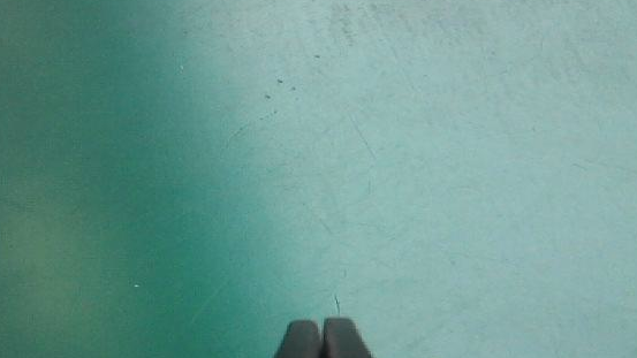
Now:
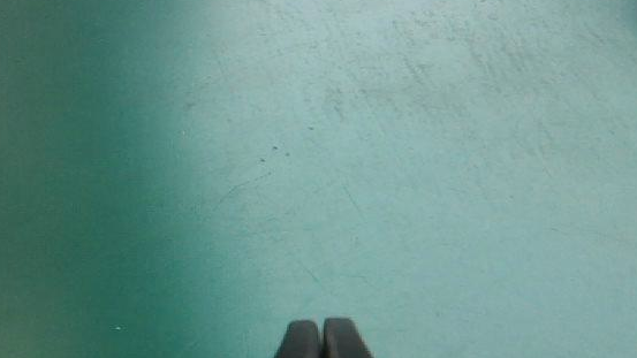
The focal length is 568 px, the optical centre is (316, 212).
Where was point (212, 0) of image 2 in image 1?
out of view
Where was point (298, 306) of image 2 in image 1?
[312, 258]
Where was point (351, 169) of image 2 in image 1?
[362, 103]
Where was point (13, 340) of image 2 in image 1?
[34, 301]
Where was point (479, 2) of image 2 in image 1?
out of view
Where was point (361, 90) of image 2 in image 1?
[370, 6]
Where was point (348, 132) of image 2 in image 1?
[358, 59]
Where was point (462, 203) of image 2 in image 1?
[480, 138]
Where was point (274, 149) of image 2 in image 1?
[279, 82]
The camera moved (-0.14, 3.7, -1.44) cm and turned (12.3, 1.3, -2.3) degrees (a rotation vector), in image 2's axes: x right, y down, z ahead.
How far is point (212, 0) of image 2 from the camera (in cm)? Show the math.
Same point in image 1: out of view, so can't triangulate
Depth ≈ 49.3 cm
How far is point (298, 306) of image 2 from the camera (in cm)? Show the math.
Same point in image 1: (312, 258)
Lens distortion: small
Without the rotation = (312, 258) rotated by (-12.3, -1.3, 2.3) degrees = (294, 384)
Disparity in y = 384 - 306 = 78 px
Pixels from centre = 384 - 212 = 172 px
Depth = (focal length · move down - pixels from centre · move ahead) / disparity = (568 · 3.7 - 172 · (-1.44)) / 78 = (2101.6 - (-247.68)) / 78 = 2349.28 / 78 = 30.1 cm
